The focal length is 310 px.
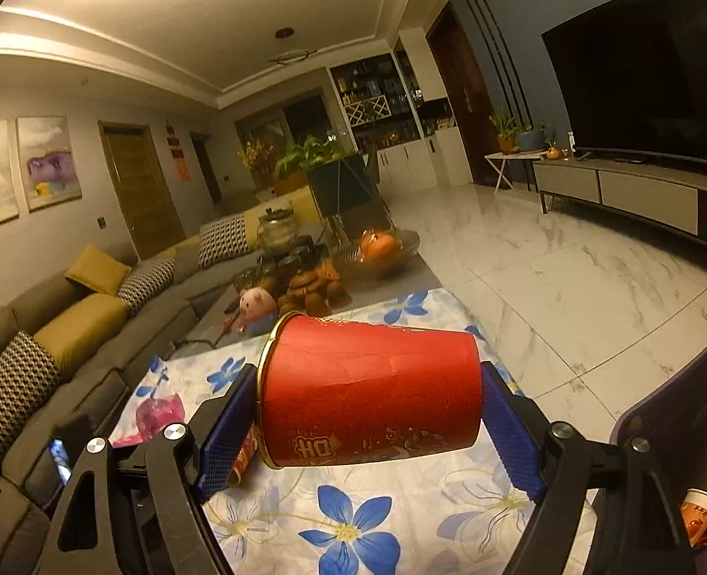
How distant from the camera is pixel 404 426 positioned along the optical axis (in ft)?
0.329

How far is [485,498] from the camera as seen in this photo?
0.624ft

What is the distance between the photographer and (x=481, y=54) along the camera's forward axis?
7.321 feet

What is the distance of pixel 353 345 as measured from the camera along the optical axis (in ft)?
0.382

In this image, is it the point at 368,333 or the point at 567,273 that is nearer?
the point at 368,333

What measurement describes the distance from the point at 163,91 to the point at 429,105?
11.845 feet

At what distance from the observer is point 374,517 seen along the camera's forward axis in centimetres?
21.0

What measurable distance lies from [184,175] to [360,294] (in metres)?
3.912

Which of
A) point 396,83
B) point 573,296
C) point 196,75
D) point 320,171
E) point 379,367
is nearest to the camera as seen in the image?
point 379,367

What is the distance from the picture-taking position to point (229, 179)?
4.784 metres

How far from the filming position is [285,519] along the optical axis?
228 millimetres

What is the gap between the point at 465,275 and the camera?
4.776ft

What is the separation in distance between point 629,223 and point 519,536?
1.946 m

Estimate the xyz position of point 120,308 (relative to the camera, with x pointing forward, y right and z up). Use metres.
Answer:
(1.432, -1.371, -0.118)

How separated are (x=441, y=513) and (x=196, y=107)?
16.469 ft

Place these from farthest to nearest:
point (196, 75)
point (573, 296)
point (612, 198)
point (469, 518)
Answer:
point (196, 75)
point (612, 198)
point (573, 296)
point (469, 518)

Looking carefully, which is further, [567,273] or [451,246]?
[451,246]

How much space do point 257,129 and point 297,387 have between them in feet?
17.854

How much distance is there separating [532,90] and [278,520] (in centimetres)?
288.0

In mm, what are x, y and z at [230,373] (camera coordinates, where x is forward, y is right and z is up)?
(531, -232, -159)

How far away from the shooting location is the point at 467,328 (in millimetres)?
412

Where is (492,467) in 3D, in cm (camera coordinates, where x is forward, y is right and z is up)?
(21.5, 11.8, -15.7)

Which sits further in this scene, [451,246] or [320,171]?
[451,246]
